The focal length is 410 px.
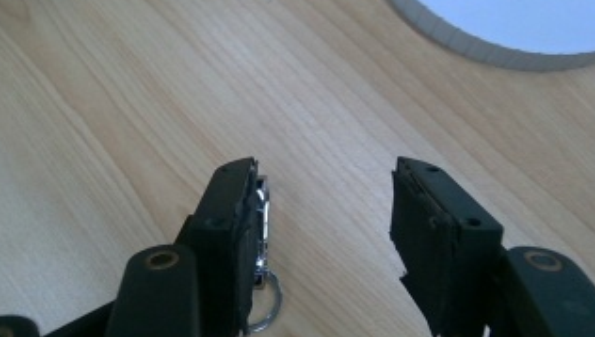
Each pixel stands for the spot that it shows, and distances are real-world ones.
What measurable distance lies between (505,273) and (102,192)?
0.574 feet

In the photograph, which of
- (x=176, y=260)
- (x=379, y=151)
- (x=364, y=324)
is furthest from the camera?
(x=379, y=151)

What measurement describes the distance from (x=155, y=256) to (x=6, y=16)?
221mm

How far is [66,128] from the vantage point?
0.199 metres

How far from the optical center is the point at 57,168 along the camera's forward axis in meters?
0.194

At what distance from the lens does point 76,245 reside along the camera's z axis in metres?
0.184

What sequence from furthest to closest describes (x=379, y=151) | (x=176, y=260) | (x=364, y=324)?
(x=379, y=151)
(x=364, y=324)
(x=176, y=260)

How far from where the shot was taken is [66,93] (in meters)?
0.205

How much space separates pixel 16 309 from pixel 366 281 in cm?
15.4

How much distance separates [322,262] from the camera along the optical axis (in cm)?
18.3

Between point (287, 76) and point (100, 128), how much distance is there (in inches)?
3.78

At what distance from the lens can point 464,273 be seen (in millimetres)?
75

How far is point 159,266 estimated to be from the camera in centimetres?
6.9

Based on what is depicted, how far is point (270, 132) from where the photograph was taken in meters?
0.200

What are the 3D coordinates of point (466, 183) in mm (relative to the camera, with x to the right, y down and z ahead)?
(79, 7, 194)

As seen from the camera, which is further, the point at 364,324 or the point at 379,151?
the point at 379,151

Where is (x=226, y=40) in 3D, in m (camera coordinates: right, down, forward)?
(-0.037, -0.067, 0.214)

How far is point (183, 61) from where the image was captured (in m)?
0.211

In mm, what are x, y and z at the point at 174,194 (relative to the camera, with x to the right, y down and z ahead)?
(-58, 12, 191)

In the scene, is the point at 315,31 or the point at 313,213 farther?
the point at 315,31

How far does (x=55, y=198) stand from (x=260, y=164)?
0.098 meters

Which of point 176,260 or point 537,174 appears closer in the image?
point 176,260
